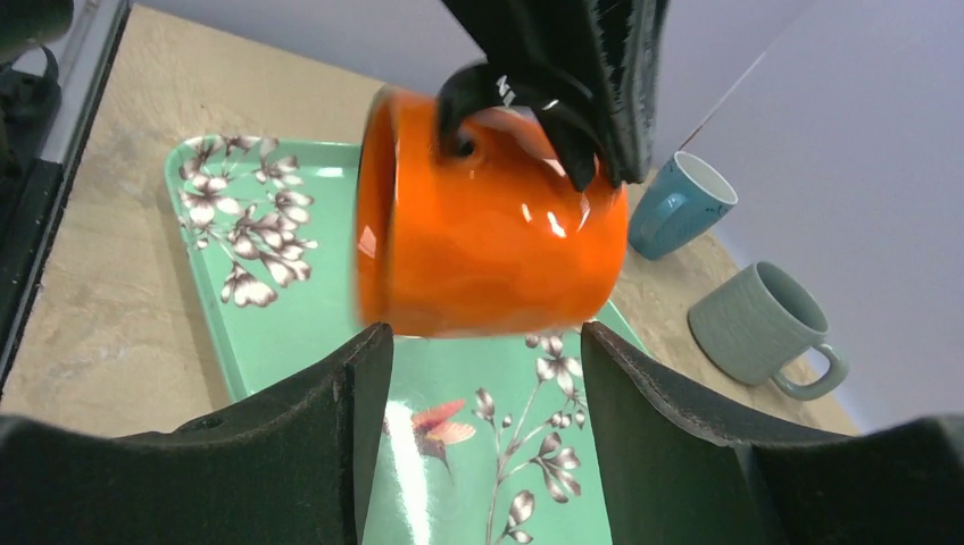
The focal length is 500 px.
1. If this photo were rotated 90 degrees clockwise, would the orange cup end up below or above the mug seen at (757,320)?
Above.
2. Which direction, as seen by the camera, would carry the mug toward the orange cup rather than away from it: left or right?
Left.
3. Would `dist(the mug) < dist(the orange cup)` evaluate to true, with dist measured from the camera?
No.
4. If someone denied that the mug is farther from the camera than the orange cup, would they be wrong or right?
Wrong.
